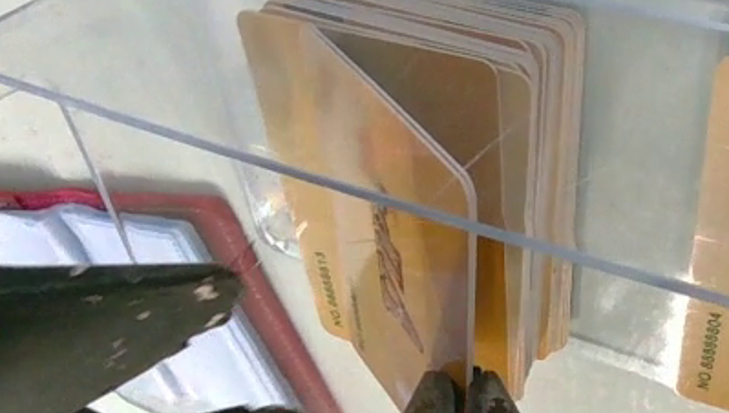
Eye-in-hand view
Pick the farther one: the spot at (2, 223) or the spot at (676, 152). spot at (2, 223)
Do you think the spot at (446, 110) or the spot at (620, 159) is closer to the camera? spot at (446, 110)
I'd like the distance from the camera to the spot at (139, 170). Give it in centimeters. Just the number. 25.5
Can you tell if the spot at (589, 105) is more than 20 cm away from the camera? (Y/N) N
Tell me how far into the scene the spot at (612, 397) sits, measured from the camera. Give it in centimeters. Just the number. 19.6
